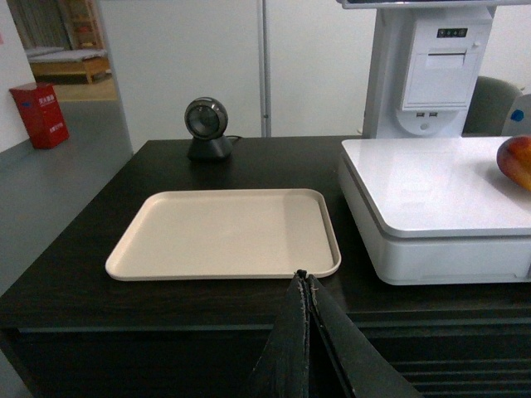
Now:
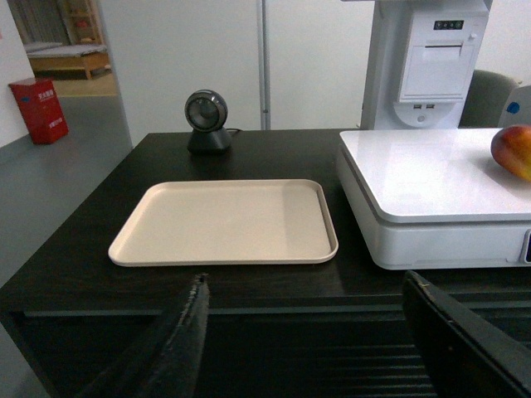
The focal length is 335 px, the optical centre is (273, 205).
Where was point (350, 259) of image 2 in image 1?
[353, 272]
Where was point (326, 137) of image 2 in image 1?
[327, 144]
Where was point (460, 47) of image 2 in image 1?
[464, 55]
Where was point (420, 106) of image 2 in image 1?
[423, 114]
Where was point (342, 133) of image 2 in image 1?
[344, 142]
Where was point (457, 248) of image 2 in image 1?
[464, 263]
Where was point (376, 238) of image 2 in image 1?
[380, 252]
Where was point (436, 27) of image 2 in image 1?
[439, 35]
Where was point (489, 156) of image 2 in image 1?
[494, 166]
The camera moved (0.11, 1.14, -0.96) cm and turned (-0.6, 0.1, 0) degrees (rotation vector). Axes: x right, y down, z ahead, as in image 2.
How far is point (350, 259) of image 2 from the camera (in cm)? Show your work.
Same point in image 1: (353, 272)
Lens distortion: small
With the camera's turn undone = (353, 272) rotated by (0.6, -0.1, 0) degrees = (352, 268)
Parallax in y = 268 − 259 = 9 px, too small to triangulate
Depth by eye ≈ 42.8 cm
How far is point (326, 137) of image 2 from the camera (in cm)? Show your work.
Same point in image 1: (327, 144)
Lens distortion: small
With the camera's turn undone = (327, 144) rotated by (0.6, -0.1, 0) degrees = (327, 140)
Parallax in y = 140 − 137 = 3 px, too small to triangulate
Depth by eye ≈ 82.6 cm
